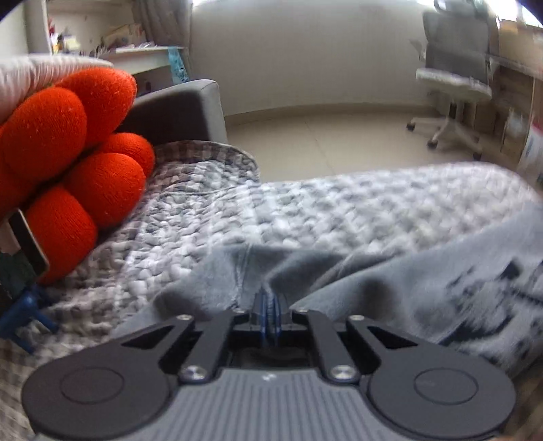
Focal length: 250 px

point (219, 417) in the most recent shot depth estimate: 0.046 m
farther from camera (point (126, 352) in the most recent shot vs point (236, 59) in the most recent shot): point (236, 59) in the most recent shot
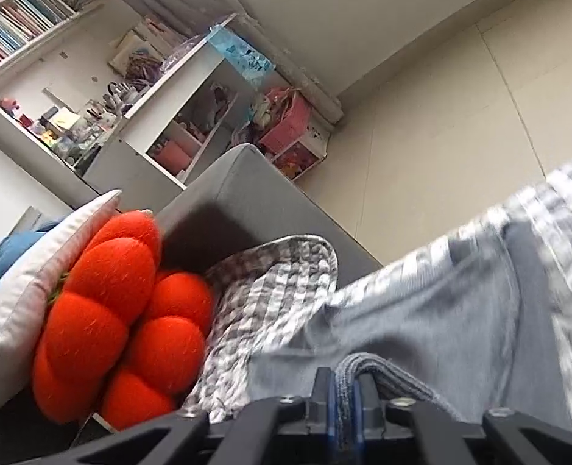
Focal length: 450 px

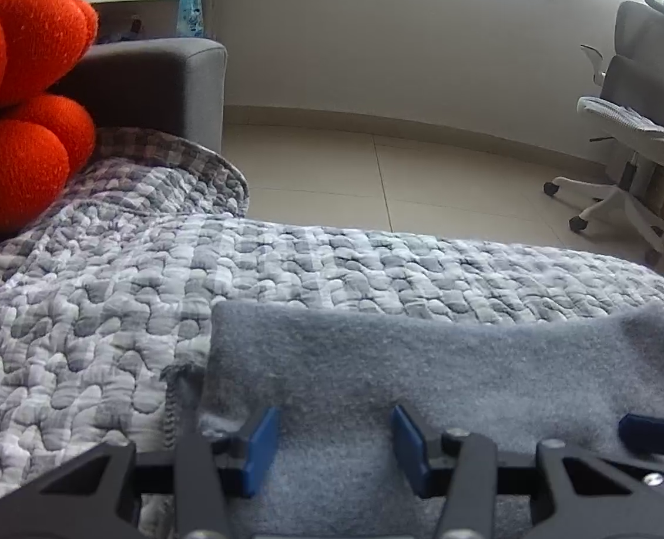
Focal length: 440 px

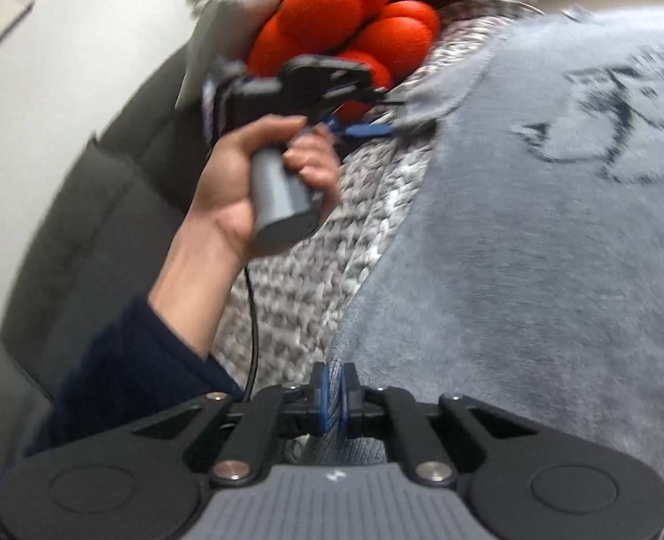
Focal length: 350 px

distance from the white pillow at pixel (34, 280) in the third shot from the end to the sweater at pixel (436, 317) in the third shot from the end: 0.590 m
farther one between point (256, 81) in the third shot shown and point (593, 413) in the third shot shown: point (256, 81) in the third shot shown
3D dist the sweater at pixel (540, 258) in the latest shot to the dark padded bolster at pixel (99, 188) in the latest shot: 0.806 m
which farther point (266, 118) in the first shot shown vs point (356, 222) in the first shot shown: point (266, 118) in the first shot shown
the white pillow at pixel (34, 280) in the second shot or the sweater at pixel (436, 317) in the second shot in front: the sweater
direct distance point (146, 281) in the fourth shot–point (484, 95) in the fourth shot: 0.666 m
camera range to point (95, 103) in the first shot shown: 0.237 m
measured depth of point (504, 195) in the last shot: 0.197 m
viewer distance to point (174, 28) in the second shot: 1.931 m
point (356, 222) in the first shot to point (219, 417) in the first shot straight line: 0.217 m
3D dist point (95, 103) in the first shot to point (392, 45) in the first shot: 2.164 m
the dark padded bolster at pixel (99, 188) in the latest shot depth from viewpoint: 0.630 m
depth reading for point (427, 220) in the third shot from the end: 1.178 m
